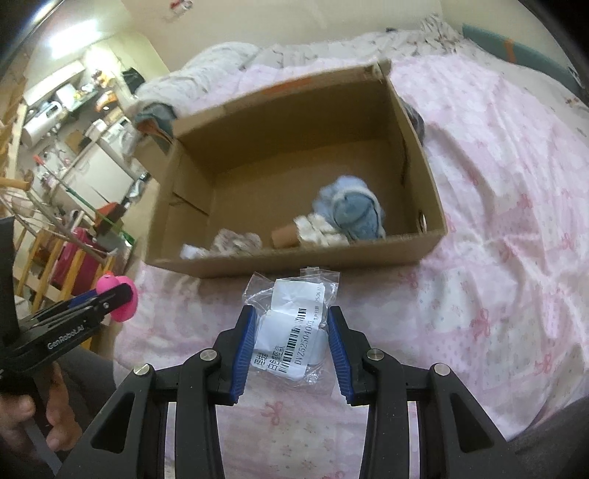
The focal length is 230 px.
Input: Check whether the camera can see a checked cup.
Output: no
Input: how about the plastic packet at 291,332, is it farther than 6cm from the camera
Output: yes
